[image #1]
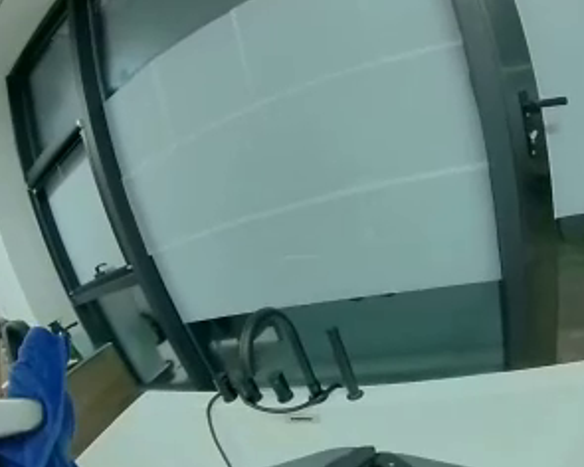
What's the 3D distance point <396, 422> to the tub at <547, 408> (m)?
0.336 meters.
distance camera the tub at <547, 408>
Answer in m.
0.377 meters.
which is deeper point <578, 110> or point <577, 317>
Point <577, 317>.
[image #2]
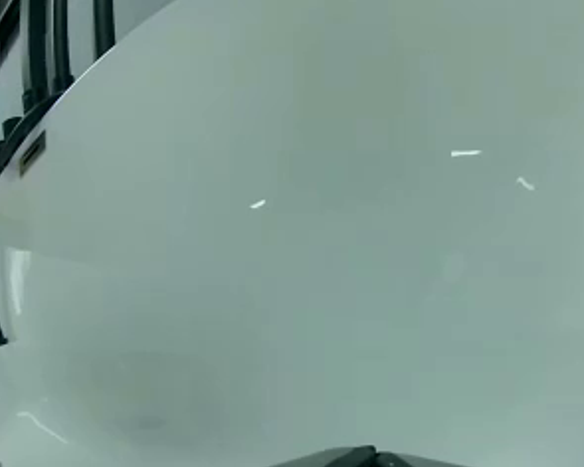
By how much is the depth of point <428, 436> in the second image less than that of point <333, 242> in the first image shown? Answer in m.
0.927 meters.
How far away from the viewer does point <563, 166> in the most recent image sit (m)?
0.122 meters.
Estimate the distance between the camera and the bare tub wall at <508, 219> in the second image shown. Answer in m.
0.137 meters.
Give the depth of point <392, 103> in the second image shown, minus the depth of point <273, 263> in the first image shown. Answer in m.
-1.053 meters.
